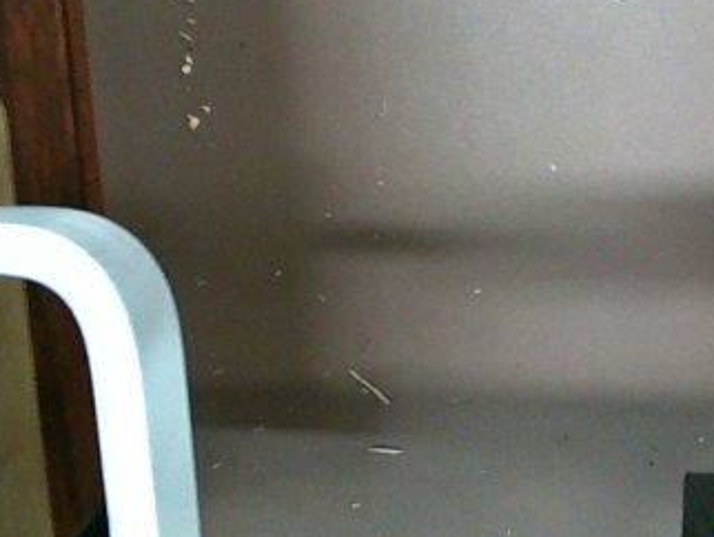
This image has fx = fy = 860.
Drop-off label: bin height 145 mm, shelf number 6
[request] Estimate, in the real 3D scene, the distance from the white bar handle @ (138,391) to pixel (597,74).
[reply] 17.0 centimetres
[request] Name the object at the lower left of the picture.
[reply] A curved white bar
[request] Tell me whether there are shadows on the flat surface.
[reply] Yes, there are.
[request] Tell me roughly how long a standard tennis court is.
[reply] A standard tennis court is about 23.8 metres (78 feet) long.
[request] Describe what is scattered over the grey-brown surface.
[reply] Small pale specks and slivers
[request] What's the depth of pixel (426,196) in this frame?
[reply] 27.0 centimetres
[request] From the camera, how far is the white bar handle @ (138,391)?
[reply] 12.9 centimetres
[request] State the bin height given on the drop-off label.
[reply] 145 mm
